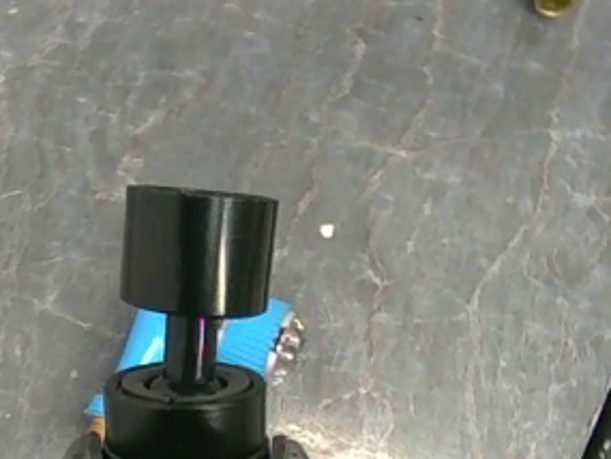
(1) The round black knob at (198,245): how wide? Roughly is fine.
Solution: 22 millimeters
